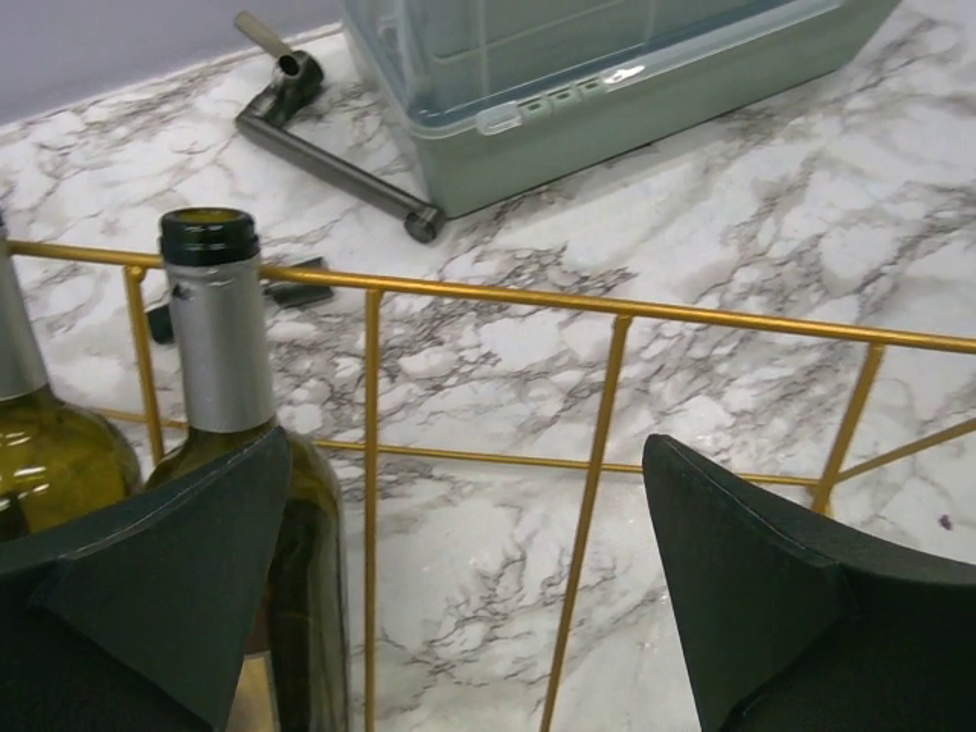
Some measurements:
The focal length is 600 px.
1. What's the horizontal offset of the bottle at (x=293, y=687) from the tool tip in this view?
71 mm to the left
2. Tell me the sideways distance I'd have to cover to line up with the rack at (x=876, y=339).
134 mm to the right
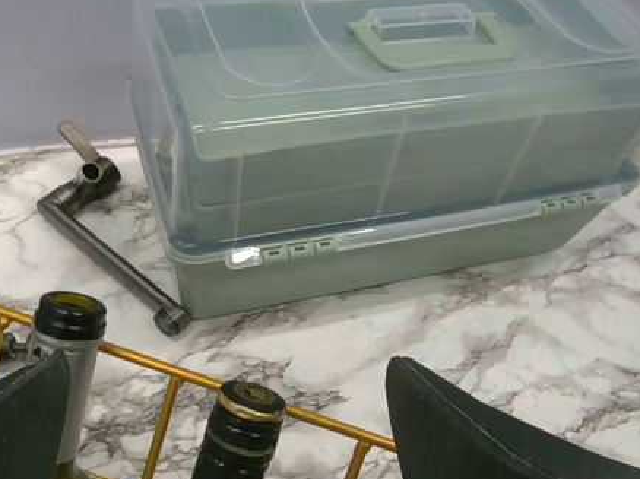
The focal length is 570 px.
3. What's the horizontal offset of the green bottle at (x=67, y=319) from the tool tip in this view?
65 mm to the left
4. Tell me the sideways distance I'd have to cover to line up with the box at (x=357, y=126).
73 mm to the right
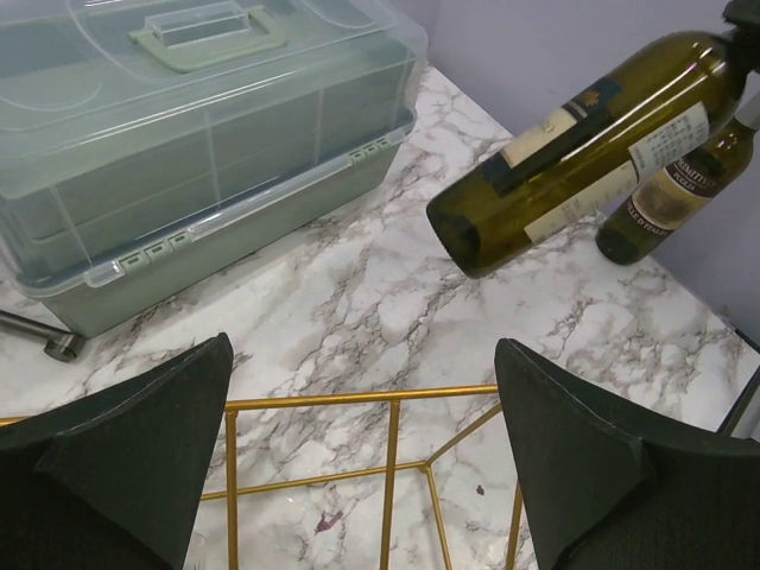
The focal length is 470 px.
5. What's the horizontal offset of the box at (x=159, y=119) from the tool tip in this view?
147 mm to the left
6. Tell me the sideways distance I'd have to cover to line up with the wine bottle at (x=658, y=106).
174 mm to the right
